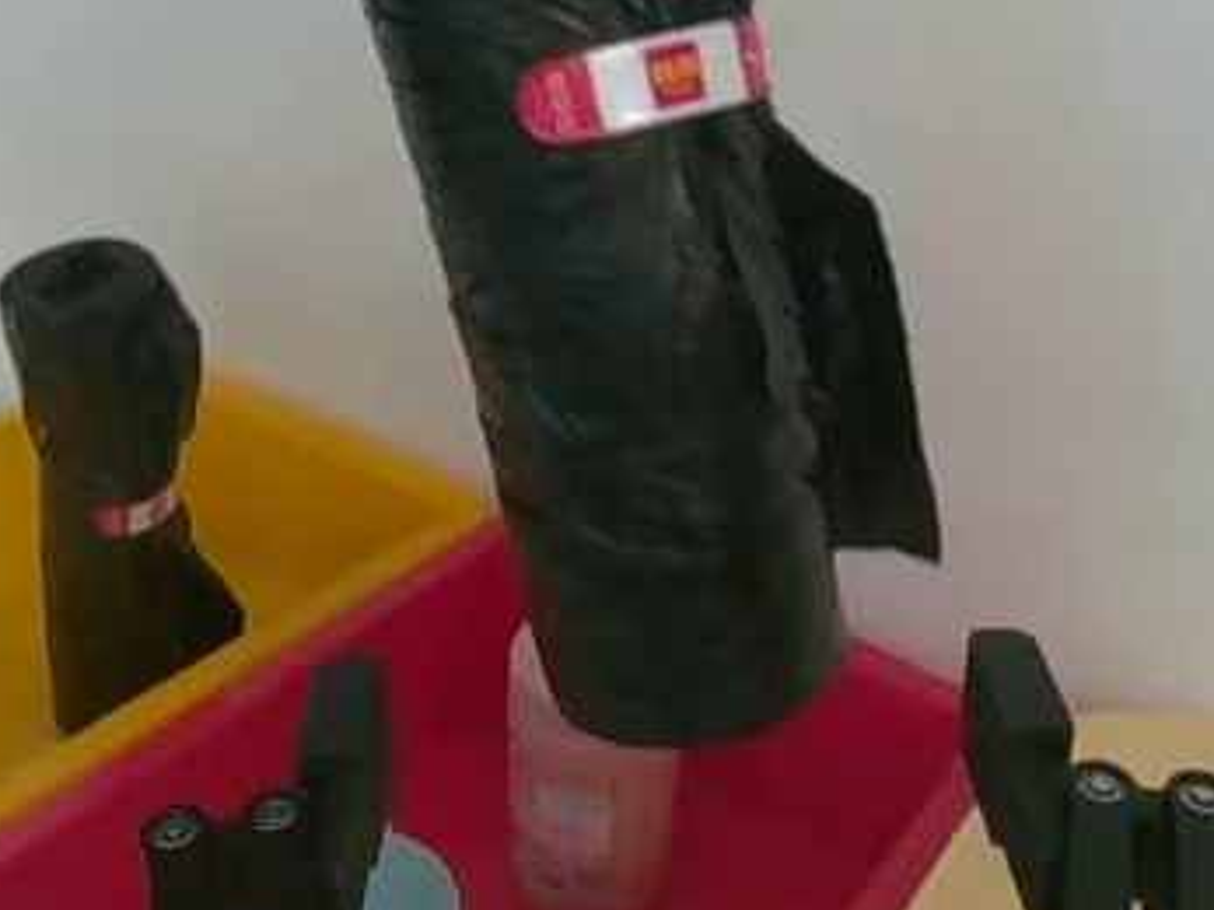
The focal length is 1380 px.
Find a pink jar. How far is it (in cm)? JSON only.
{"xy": [589, 803], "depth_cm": 36.6}
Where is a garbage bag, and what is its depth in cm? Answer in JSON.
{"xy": [673, 295], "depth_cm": 16.7}
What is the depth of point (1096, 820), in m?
0.14
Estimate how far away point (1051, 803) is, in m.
0.15
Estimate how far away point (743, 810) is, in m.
0.43
